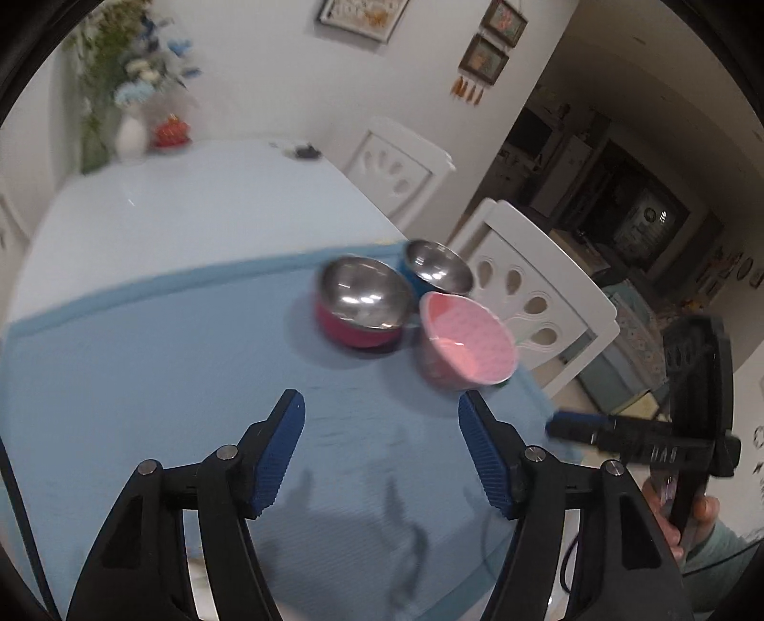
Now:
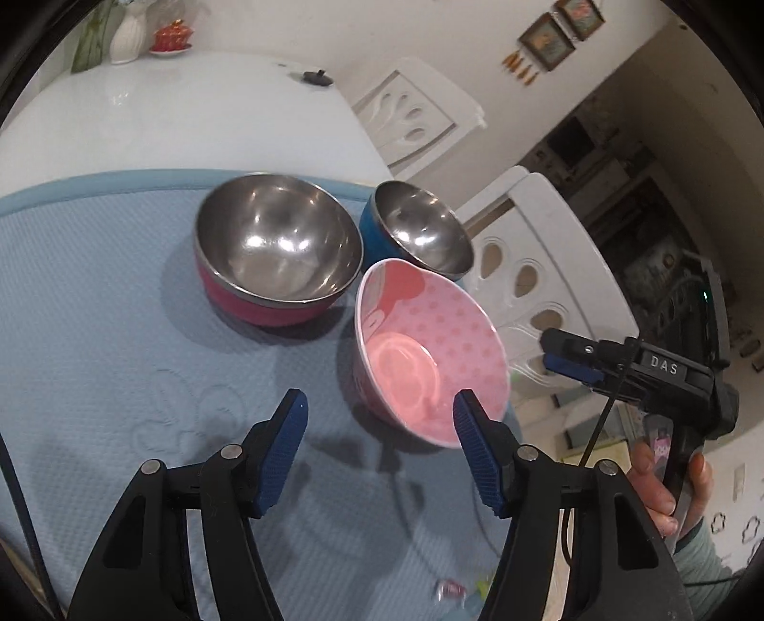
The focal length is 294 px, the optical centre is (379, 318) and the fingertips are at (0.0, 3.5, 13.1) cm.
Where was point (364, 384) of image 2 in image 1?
[438, 366]
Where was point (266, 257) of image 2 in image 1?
[356, 307]
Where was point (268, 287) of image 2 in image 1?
[363, 325]
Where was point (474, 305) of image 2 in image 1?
[483, 309]
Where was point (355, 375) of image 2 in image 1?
[425, 365]
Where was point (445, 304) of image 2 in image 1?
[465, 312]
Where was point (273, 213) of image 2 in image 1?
[353, 281]
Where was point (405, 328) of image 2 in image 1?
[445, 332]
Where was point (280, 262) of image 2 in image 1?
[366, 309]
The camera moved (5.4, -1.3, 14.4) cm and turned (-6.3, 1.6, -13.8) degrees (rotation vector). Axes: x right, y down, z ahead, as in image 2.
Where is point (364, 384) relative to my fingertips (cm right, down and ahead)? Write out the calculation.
Match in image 1: (438, 366)
Lens distortion: too large to triangulate
Depth by eye ~ 17.6 cm
Right of the camera = (x - centre x) * depth / focal length = (364 - 379) * 17.6 / 294 = -0.9 cm
Down from the camera = (y - centre y) * depth / focal length = (384 - 318) * 17.6 / 294 = 4.0 cm
Offset = (right, down, depth) - fingertips = (-0.9, 4.0, 17.6) - (0.0, 3.5, 13.1) = (-0.9, 0.5, 4.5) cm
If I closed now, would that point be between the fingertips? no
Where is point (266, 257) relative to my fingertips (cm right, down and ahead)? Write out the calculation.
Match in image 1: (356, 307)
Lens distortion: too large to triangulate
Depth by eye ~ 20.4 cm
Right of the camera ~ -8.4 cm
Down from the camera ~ -4.6 cm
Offset = (right, down, depth) - fingertips = (-8.4, -4.6, 20.4) - (0.0, 3.5, 13.1) = (-8.4, -8.1, 7.3) cm
If I closed now, would that point be between the fingertips? no
